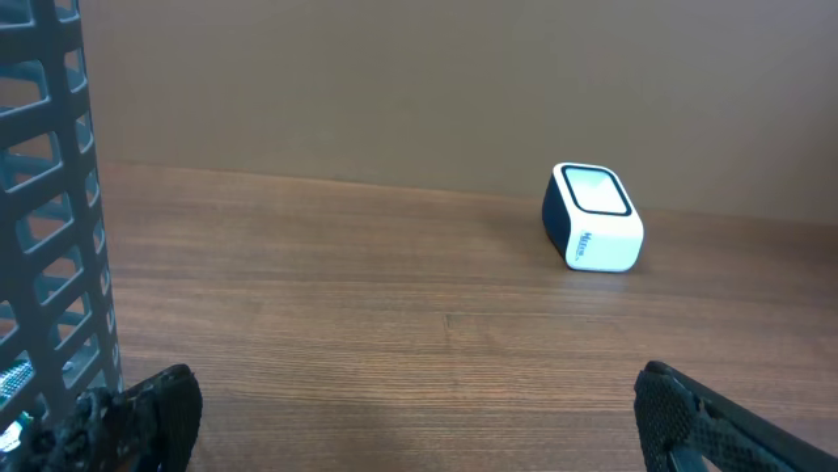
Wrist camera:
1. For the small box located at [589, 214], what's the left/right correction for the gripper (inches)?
For the small box located at [589, 214]: 7.3 inches to the right.
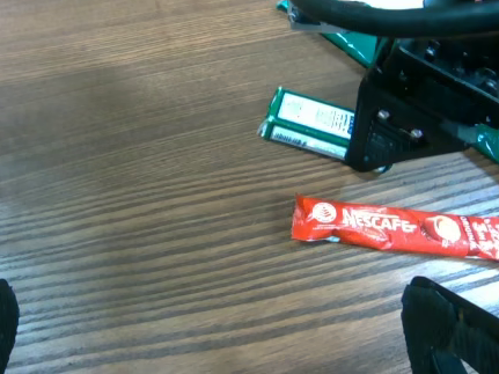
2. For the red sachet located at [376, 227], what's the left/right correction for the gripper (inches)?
For the red sachet located at [376, 227]: 4.3 inches to the right.
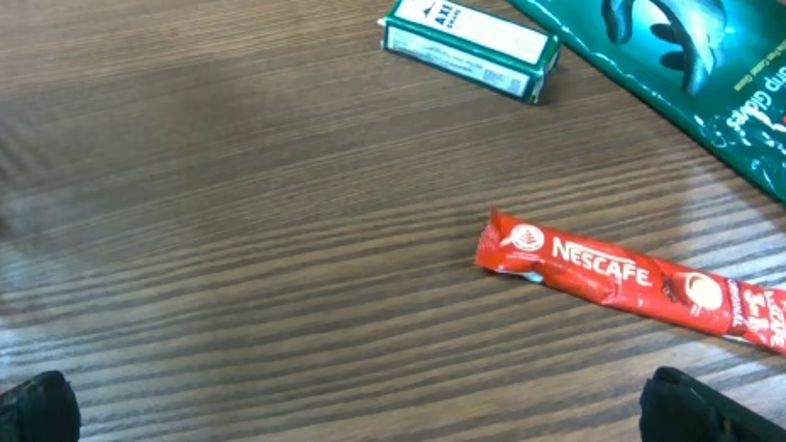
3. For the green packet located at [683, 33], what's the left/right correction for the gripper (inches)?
For the green packet located at [683, 33]: 7.4 inches to the right.
